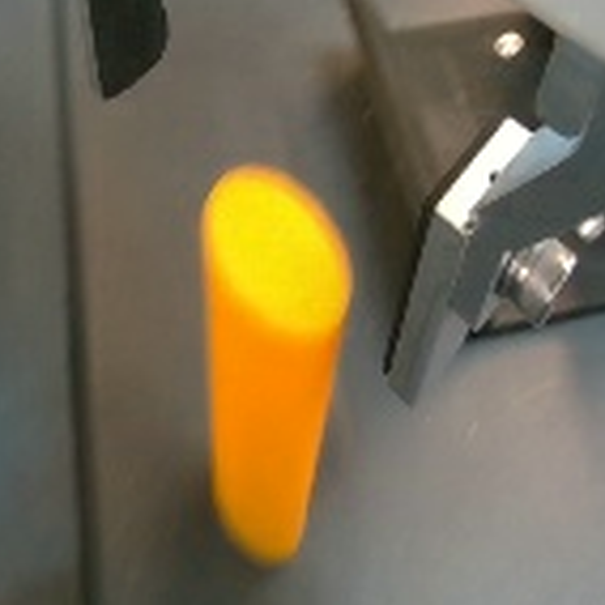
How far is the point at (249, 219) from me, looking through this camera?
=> 13.4 cm.
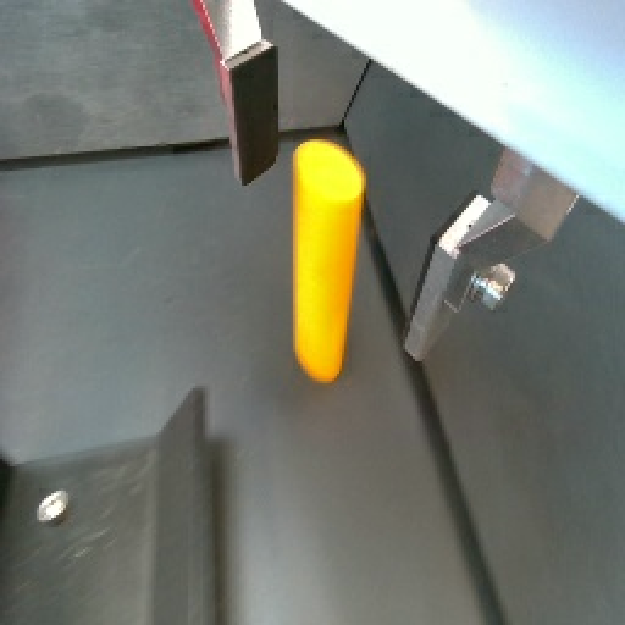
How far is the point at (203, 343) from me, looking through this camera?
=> 23.7 cm.
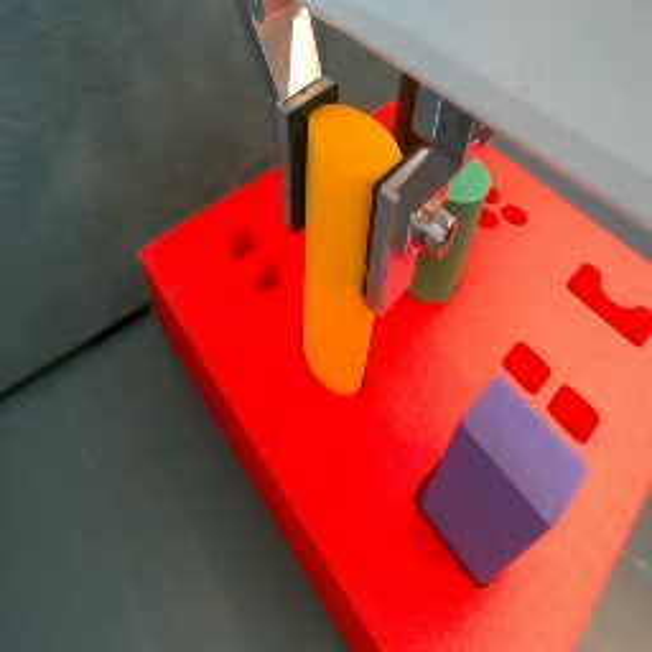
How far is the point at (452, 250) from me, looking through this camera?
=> 18.9 cm.
